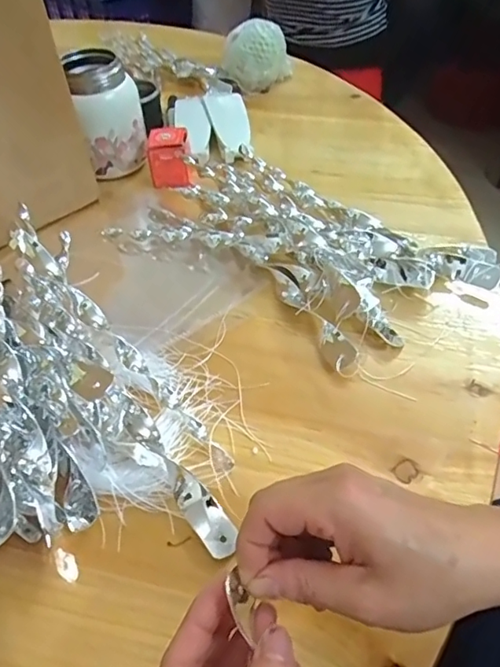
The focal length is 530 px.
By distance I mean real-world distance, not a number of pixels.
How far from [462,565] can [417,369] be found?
0.23m

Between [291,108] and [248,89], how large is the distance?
0.07 m

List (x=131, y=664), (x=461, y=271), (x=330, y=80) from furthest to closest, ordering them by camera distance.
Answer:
(x=330, y=80), (x=461, y=271), (x=131, y=664)

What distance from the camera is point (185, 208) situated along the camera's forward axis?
0.60 meters

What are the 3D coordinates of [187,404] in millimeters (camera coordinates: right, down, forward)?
(-50, 57, 425)

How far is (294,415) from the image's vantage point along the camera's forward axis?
419 mm

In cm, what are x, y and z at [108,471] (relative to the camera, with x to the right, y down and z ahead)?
(-10.2, 9.9, 38.3)

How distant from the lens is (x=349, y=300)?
1.388 feet

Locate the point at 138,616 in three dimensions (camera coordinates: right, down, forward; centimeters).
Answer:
(-6.9, 17.5, 32.9)

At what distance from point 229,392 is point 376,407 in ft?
0.39

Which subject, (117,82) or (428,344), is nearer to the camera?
(428,344)

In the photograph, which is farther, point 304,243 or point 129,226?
point 129,226

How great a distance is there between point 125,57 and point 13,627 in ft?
2.62

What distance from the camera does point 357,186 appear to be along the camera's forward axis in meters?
0.62

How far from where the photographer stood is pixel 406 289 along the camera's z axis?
0.49 meters

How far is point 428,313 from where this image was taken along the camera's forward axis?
47.7cm

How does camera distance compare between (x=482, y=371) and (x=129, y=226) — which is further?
(x=129, y=226)

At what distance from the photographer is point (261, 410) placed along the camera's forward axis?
0.42m

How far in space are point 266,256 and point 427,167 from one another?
0.24m

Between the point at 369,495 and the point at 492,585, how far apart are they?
6.4 centimetres

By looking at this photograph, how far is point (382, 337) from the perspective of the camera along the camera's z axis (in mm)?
450

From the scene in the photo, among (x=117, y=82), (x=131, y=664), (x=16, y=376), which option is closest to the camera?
(x=131, y=664)

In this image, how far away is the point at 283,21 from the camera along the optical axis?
1356mm
